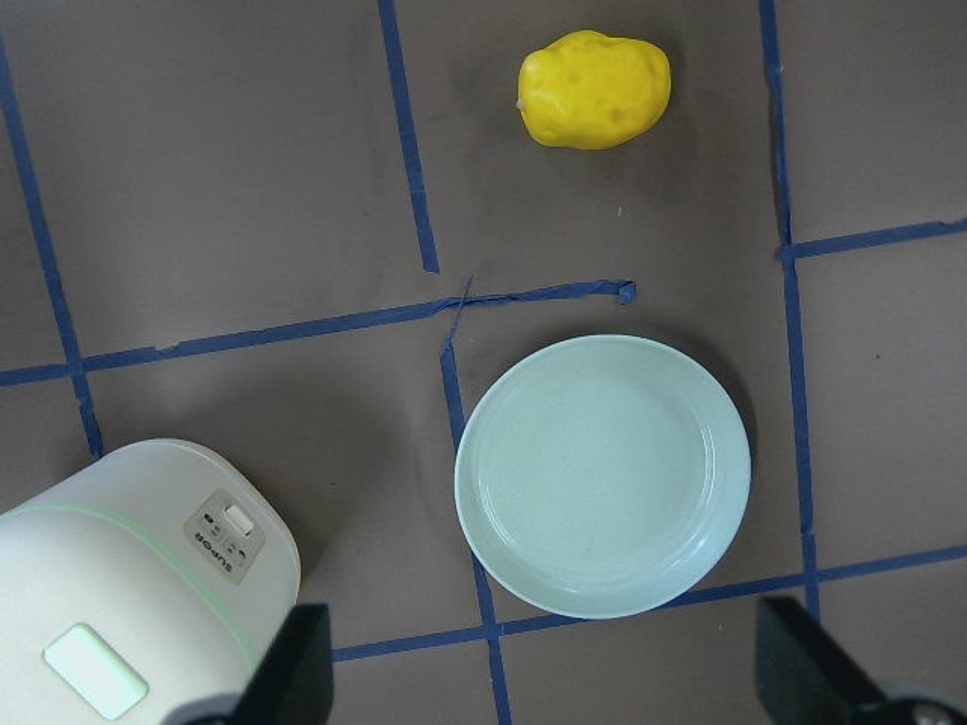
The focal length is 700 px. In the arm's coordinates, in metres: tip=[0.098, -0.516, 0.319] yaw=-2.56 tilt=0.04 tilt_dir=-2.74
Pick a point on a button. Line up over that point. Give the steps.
Button: pixel (233, 512)
Going straight down, the gripper lands at: (487, 396)
Error right in the picture: about -0.152 m
Error up in the picture: about -0.055 m
Picture right, in the arm's axes = (cos(yaw), sin(yaw)) = (cos(-2.56), sin(-2.56)) = (-0.836, -0.549)
Picture up, in the arm's axes = (-sin(yaw), cos(yaw)) = (0.549, -0.836)
Move = error right * picture right + error up * picture up = -0.152 * (-0.836, -0.549) + (-0.055) * (0.549, -0.836) = (0.097, 0.129) m
New position = tip + move = (0.098, -0.516) + (0.097, 0.129) = (0.195, -0.387) m
Distance to move = sqrt(0.097^2 + 0.129^2) = 0.161 m
Lined up to begin with (within 0.02 m)? 0.161 >= 0.02, so no
